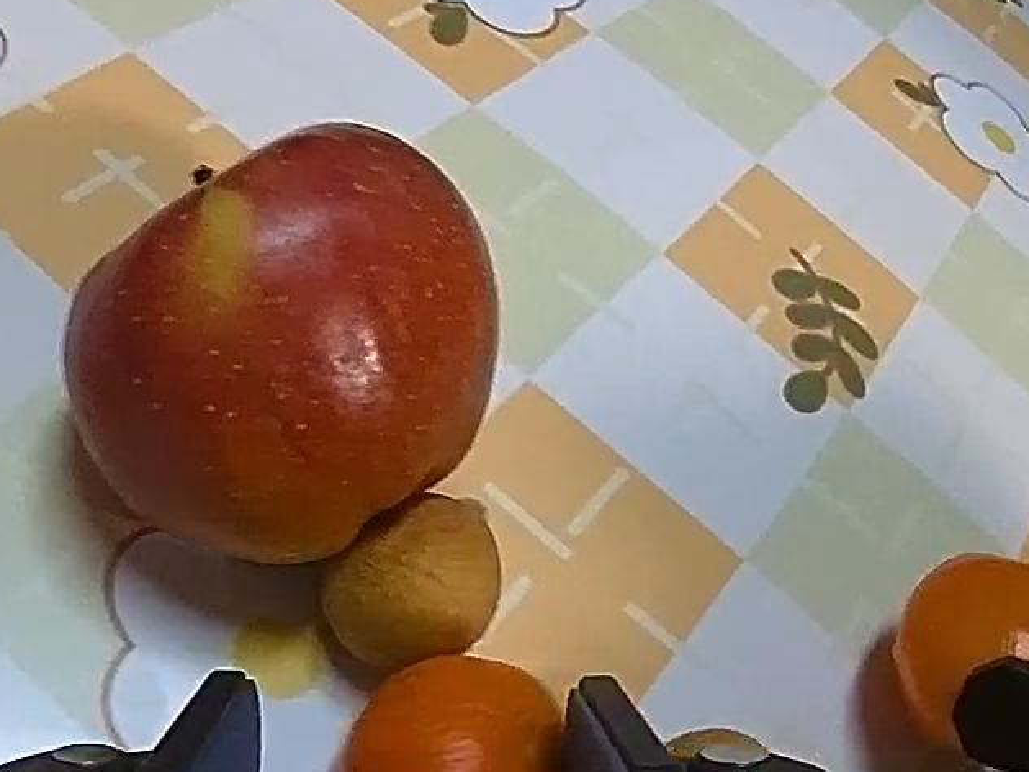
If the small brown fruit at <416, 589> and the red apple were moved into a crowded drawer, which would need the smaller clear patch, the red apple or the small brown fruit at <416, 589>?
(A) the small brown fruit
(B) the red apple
A
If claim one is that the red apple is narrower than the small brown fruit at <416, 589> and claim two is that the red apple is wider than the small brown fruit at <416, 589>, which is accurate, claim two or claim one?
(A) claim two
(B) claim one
A
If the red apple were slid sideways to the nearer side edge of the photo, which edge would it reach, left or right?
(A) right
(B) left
B
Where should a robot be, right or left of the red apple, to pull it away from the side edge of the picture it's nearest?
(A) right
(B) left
A
